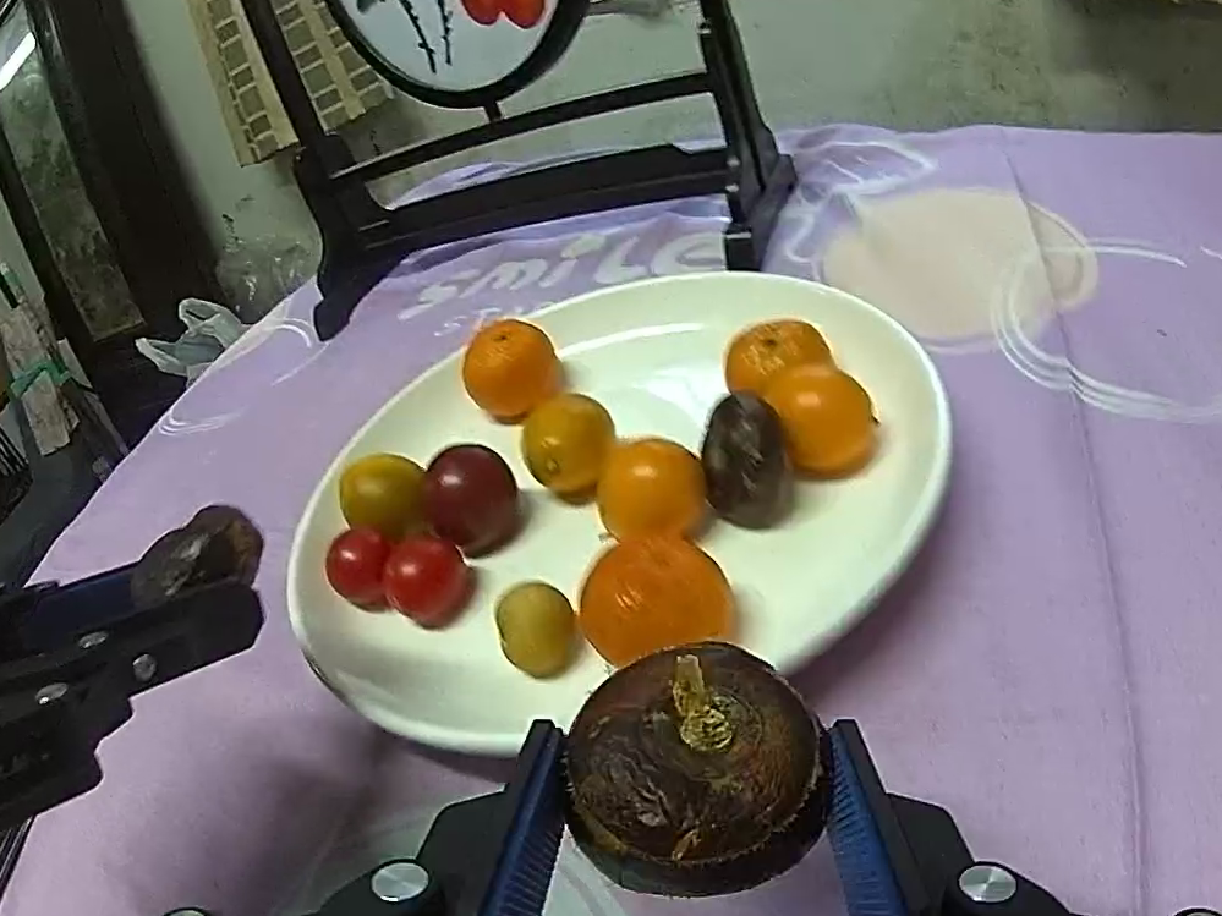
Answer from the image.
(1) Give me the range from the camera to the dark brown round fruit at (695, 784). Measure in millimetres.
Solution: about 105 millimetres
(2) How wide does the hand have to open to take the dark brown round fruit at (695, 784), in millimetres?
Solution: about 39 millimetres
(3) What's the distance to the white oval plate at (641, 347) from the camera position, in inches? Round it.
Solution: about 14 inches
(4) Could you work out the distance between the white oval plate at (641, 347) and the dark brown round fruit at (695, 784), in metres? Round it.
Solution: about 0.28 metres
